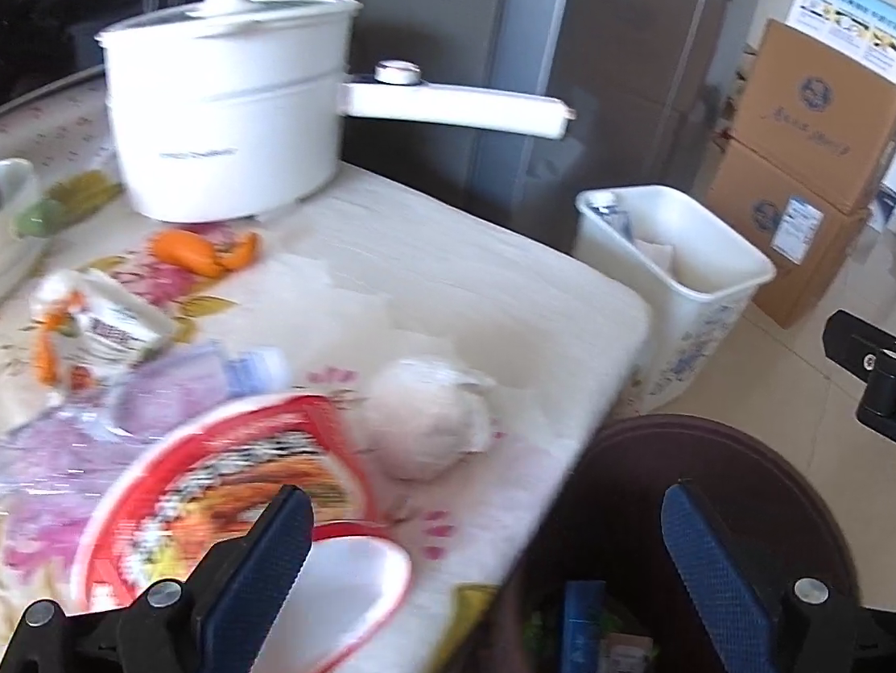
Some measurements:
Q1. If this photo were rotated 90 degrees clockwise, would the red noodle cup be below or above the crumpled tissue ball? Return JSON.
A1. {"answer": "above"}

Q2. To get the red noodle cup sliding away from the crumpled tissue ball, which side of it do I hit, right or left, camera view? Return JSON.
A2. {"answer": "right"}

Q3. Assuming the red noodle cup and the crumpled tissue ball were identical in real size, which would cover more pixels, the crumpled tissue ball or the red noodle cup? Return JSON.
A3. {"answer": "the red noodle cup"}

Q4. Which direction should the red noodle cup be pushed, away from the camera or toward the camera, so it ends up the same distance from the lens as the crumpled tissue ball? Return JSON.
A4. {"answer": "away from the camera"}

